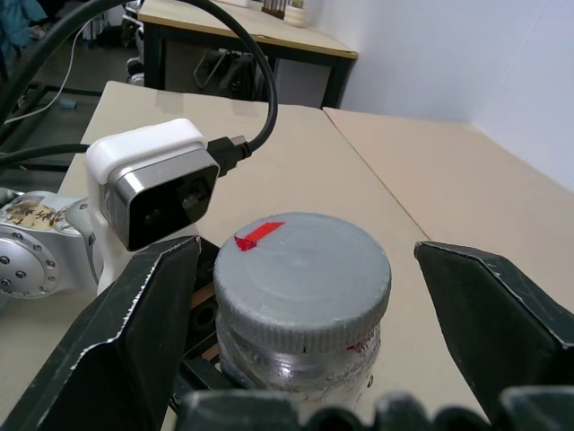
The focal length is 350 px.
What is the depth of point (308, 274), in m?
0.092
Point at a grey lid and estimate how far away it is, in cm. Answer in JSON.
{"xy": [309, 291], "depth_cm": 8.7}
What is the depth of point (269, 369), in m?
0.089
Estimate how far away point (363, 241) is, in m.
0.104
